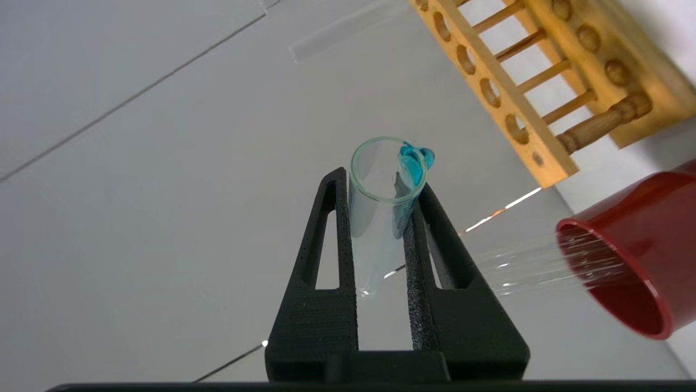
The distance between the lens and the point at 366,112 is 0.454 metres.
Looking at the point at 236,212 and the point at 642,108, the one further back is the point at 236,212.
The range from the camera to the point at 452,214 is 0.422 metres.
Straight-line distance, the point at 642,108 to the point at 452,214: 0.229 metres.
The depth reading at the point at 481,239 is 0.414 metres.
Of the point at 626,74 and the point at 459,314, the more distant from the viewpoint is the point at 626,74.
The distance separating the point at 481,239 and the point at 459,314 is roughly 0.368 metres.
